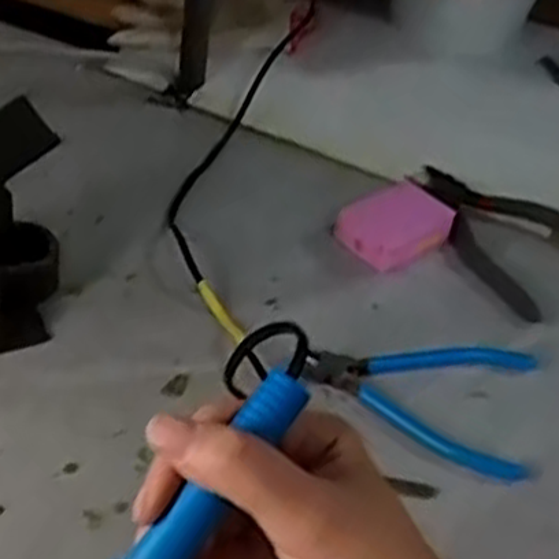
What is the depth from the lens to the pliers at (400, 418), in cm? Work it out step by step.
Edge pixels: (308, 359), (535, 368)
Physical size across the view: about 14.0 cm
Size in pixels = sqrt((535 - 308)^2 + (368 - 359)^2) = 227 px
Focal length: about 950 px
Distance = focal length * physical size / size in pixels = 950 * 14.0 / 227 = 58.6 cm
